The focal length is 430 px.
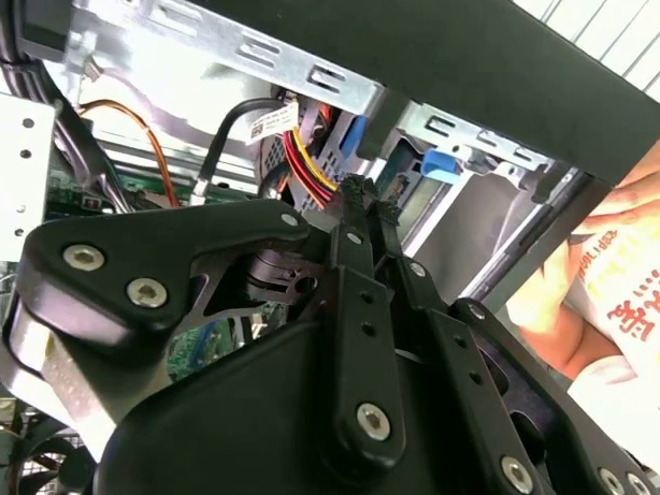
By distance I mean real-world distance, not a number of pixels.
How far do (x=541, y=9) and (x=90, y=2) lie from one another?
326 millimetres

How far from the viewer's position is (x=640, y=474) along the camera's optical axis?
3.37 inches

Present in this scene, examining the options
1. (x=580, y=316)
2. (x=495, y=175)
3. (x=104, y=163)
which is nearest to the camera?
(x=104, y=163)

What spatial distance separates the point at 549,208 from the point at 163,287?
18.3 centimetres

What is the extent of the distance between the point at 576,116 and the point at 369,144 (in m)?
0.082

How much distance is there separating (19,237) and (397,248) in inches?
4.89

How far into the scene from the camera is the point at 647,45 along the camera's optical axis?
0.364 m

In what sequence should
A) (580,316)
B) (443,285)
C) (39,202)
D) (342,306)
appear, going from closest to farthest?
1. (342,306)
2. (39,202)
3. (443,285)
4. (580,316)

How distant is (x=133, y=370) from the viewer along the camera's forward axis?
0.068 meters

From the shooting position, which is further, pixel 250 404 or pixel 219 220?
pixel 219 220

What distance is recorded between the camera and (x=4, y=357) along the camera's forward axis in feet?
0.245

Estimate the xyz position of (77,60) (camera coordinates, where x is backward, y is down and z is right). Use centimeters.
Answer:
(-19.7, -8.8, -11.9)

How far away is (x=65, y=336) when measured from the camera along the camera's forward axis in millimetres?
67

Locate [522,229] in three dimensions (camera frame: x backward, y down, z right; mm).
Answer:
(-206, -9, 93)

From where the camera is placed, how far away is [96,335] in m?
0.066

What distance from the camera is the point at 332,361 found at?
7.3 centimetres

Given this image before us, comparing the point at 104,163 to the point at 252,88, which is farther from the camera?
the point at 252,88

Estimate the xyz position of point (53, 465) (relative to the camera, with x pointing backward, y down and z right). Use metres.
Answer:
(-0.341, 0.176, -0.223)

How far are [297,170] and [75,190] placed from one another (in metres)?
0.198

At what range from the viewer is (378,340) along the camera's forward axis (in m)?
0.082

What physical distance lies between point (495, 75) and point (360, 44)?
0.160ft

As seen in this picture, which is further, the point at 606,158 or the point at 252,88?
the point at 252,88

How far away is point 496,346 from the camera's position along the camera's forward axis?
4.27 inches
